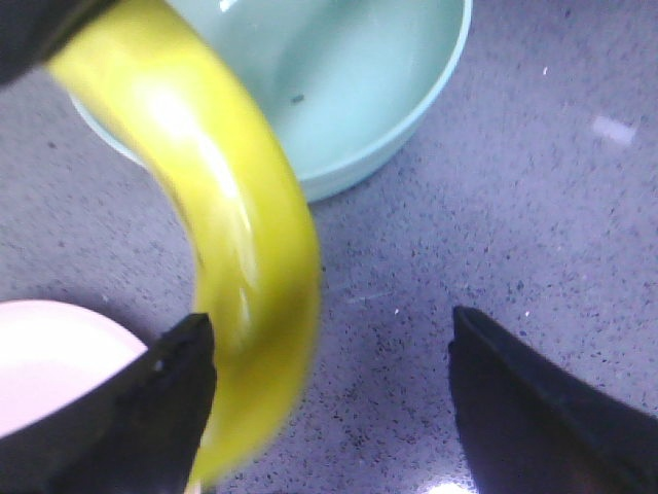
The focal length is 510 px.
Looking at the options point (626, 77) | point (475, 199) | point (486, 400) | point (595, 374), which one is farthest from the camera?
point (626, 77)

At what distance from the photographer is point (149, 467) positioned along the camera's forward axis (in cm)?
7.8

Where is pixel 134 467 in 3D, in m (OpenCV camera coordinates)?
(-0.028, 0.034, 0.072)

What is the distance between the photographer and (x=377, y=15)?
31.4 centimetres

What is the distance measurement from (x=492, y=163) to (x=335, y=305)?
12.8cm

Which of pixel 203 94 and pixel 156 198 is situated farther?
pixel 156 198

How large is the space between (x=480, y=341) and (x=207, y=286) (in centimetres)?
7.2

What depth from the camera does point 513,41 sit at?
0.338 m

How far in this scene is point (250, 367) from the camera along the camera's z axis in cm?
13.3

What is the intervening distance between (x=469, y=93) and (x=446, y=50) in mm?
87

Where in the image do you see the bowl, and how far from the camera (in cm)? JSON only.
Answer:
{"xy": [350, 93], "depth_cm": 32.1}

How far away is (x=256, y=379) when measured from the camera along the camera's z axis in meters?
0.134

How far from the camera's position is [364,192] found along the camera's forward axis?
305 mm

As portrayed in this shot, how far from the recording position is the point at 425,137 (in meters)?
0.317

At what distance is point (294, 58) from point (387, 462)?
0.805 feet

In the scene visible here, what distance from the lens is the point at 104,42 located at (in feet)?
0.387

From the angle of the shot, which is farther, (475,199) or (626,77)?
(626,77)

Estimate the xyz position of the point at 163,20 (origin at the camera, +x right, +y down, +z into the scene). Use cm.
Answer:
(-4.0, -5.0, 12.3)

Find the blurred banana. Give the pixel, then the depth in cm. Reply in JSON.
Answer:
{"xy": [227, 237], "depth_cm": 12.6}
